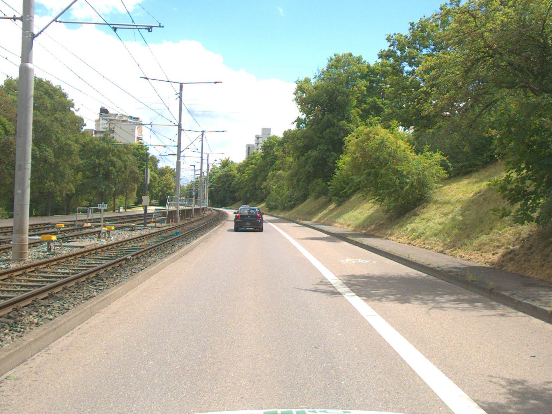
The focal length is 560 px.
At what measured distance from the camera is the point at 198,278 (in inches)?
461

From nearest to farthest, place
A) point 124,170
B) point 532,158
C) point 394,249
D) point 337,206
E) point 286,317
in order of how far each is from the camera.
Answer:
point 286,317 < point 532,158 < point 394,249 < point 337,206 < point 124,170

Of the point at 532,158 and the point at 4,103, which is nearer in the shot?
the point at 532,158

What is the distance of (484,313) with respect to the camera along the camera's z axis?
8.22 metres

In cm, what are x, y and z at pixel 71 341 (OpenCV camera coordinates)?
(-225, 141, 617)

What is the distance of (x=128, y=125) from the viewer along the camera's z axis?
44.7 metres

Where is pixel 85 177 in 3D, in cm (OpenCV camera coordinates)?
(-2474, -364, 7252)

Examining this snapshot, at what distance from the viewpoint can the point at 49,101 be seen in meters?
44.4

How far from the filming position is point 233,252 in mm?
18337

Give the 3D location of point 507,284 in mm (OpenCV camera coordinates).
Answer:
(4248, 1349, 10216)

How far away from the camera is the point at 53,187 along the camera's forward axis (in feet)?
156

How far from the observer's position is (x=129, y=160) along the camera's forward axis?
239ft

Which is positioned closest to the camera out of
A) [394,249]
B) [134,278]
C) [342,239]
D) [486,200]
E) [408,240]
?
[134,278]

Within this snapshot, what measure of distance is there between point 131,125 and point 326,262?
107 ft

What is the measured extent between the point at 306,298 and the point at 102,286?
3.59 m

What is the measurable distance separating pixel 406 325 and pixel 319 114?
4860 cm

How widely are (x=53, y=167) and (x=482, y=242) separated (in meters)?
39.6

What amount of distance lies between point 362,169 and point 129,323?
72.7 feet

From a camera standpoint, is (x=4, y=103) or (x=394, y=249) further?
(x=4, y=103)

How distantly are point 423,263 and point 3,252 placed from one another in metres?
11.4

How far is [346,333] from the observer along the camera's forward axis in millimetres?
6862

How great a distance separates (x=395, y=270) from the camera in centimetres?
1377

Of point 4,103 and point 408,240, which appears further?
point 4,103
